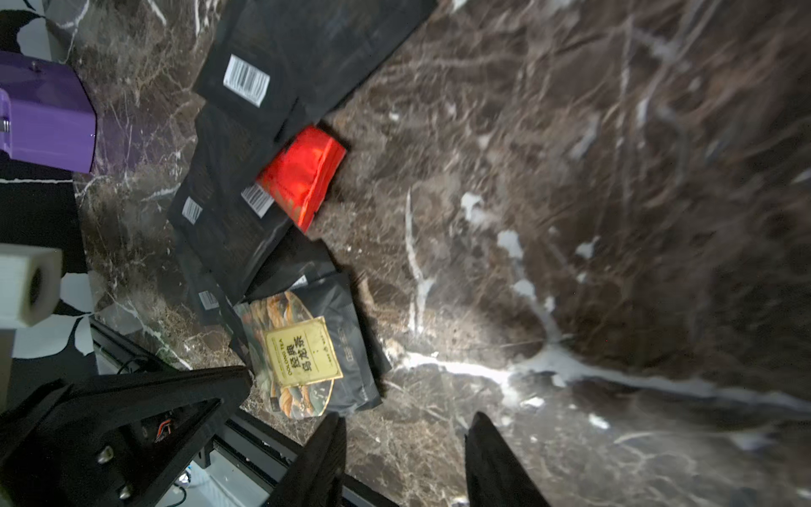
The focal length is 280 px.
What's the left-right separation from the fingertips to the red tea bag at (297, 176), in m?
About 0.063 m left.
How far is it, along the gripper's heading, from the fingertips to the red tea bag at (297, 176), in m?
That'd be 0.108 m.
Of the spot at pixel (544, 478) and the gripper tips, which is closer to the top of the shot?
The gripper tips are closer to the top edge than the spot at pixel (544, 478).
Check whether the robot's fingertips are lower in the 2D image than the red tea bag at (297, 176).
Yes.
